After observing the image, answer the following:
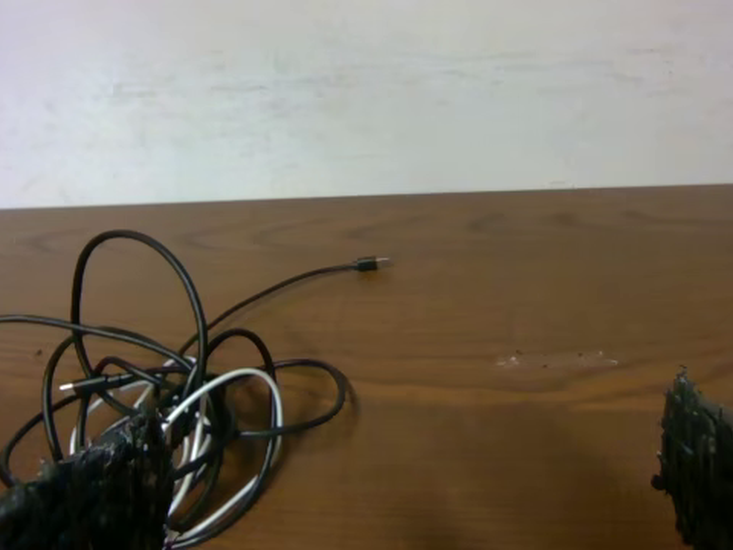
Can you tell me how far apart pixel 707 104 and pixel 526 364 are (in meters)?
0.395

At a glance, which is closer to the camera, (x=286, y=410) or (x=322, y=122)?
(x=286, y=410)

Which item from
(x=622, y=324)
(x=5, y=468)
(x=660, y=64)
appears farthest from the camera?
(x=660, y=64)

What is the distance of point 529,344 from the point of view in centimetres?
35.7

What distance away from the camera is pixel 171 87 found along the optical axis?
59.2cm

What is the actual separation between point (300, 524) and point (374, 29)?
0.470 metres

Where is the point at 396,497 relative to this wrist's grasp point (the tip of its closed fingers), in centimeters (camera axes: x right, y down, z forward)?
(1.0, 8.6, 17.3)

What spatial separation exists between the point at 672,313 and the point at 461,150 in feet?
0.978

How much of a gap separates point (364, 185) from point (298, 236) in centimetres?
11.8

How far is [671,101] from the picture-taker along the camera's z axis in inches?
20.11

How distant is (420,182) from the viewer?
600 mm

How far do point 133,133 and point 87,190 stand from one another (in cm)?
11.8

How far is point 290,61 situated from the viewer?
1.812ft

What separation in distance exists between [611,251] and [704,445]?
0.420m

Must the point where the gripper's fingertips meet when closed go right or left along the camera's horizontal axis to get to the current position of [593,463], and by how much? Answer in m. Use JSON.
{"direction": "right", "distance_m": 0.120}

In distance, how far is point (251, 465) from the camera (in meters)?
0.298

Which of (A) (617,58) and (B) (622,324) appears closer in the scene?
(B) (622,324)

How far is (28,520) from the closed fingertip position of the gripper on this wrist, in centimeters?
5.7

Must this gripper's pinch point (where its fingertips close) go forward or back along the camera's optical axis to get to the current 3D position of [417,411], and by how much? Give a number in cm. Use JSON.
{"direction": "forward", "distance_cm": 22.3}

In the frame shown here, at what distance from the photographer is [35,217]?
0.685m

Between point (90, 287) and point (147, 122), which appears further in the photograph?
point (147, 122)

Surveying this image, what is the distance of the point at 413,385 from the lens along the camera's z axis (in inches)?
13.30

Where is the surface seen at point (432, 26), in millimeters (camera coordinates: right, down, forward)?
(70, -259, 511)

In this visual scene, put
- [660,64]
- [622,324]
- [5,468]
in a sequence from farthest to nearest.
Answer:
[660,64]
[622,324]
[5,468]

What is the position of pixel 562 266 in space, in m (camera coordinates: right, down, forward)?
(0.179, -0.008, 0.439)

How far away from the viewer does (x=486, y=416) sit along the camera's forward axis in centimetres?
30.6

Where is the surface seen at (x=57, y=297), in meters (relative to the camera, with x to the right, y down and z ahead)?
(-0.299, 0.021, 0.500)
